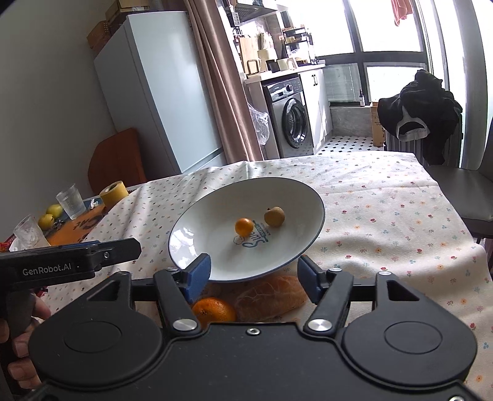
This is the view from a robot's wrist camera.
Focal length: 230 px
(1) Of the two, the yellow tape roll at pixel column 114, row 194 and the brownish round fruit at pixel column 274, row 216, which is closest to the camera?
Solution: The brownish round fruit
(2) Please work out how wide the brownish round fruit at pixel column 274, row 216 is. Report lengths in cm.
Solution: 2.8 cm
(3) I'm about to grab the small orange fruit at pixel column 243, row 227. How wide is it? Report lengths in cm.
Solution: 2.6 cm
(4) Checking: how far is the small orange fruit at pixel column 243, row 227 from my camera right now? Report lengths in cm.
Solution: 30.4 cm
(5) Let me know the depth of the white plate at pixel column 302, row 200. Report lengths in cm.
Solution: 31.4 cm
